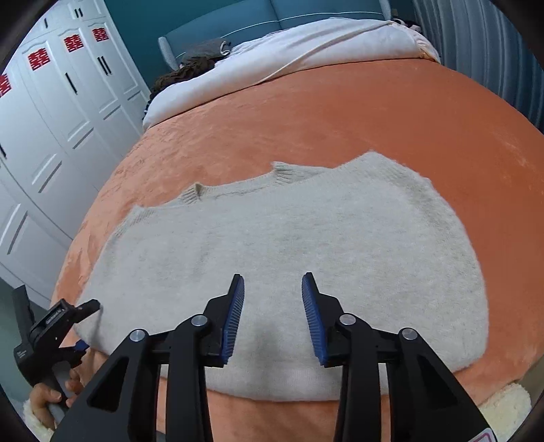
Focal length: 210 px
Question: Give a pixel on an orange blanket, and its distance along the optical axis in cm.
Answer: (390, 111), 36.2 centimeters

Question: Do you have the pale grey knitted sweater in sight? Yes or no?
Answer: yes

Question: Depth estimate for the white duvet @ (289, 54), please. I need it in cm. Number only.
Answer: 68.9

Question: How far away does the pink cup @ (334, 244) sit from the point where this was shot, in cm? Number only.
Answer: not in the image

Question: I need to know: is pixel (311, 87) over 80 centimeters from the camera? Yes or no?
Answer: no

